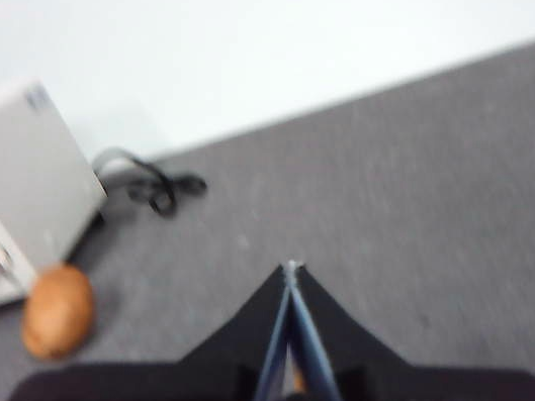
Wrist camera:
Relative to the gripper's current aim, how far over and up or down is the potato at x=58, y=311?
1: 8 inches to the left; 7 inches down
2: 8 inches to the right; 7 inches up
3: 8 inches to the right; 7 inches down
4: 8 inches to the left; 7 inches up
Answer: 1
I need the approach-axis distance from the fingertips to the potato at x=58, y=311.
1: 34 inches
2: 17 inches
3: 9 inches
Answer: 3
